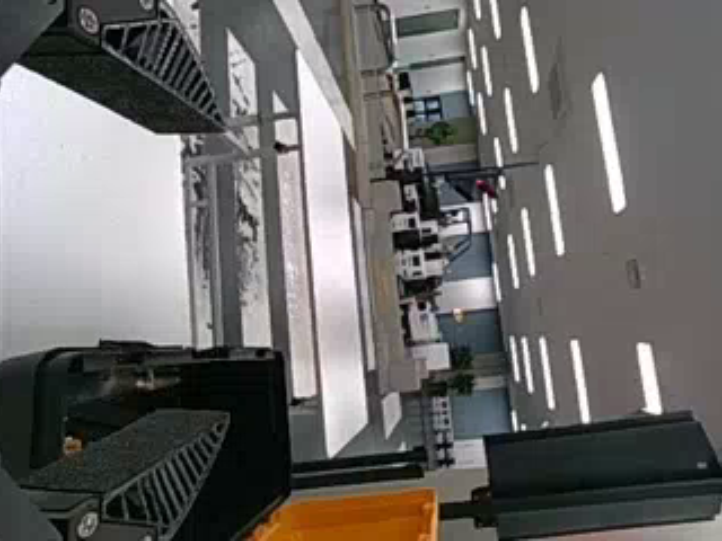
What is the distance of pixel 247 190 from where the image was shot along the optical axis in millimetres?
2922

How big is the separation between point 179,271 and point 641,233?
4.02 metres

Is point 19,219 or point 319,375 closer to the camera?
point 19,219

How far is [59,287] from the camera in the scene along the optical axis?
0.49m

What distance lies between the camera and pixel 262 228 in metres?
3.10

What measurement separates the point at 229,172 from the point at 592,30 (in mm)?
3847

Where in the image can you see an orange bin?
(362, 515)

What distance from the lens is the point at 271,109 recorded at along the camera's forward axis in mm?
3510

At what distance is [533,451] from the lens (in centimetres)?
158.5

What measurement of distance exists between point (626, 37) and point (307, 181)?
11.951 feet

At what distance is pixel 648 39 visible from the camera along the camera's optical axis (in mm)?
3383

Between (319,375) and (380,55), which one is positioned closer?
(319,375)

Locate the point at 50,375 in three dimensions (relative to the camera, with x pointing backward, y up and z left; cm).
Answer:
(-28.6, -5.8, 17.0)

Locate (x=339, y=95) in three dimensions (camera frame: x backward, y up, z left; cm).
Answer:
(-641.7, 228.0, 26.7)

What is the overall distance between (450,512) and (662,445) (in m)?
0.72

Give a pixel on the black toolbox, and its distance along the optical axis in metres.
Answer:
(249, 429), 0.607 metres

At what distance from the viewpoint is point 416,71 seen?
886.1 centimetres

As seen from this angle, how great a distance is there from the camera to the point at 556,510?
1443mm

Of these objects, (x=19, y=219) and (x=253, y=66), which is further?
(x=253, y=66)
